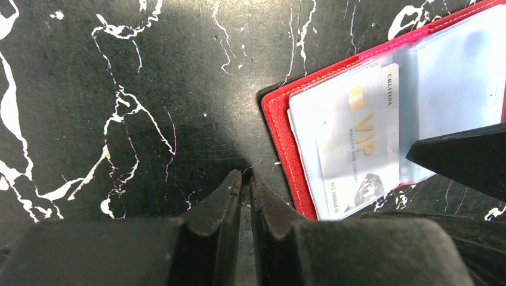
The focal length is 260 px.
The card holder at (457,55) sits 5.5 inches from the gripper's fingertips.
